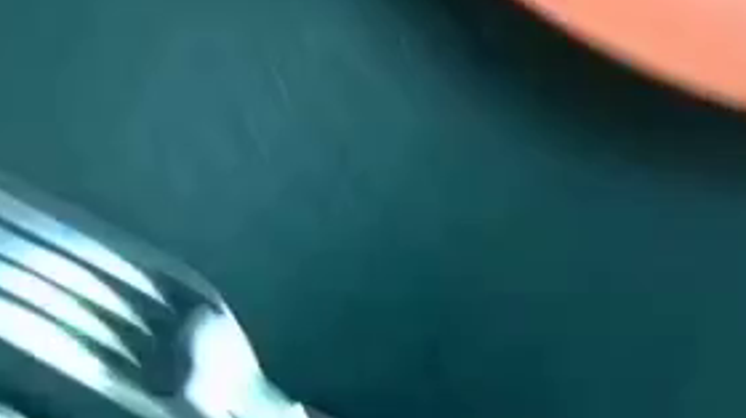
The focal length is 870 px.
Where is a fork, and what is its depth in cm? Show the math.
Location: (65, 302)
Opposite edges: (107, 397), (179, 264)
Size in the image = sqrt((179 - 107)^2 + (397 - 264)^2) = 151 px
Real size: about 2.9 cm
Depth = focal length * real size / size in the image = 870 * 2.9 / 151 = 16.7 cm
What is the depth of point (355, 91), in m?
0.169
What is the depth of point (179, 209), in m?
0.166
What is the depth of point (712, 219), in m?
0.178
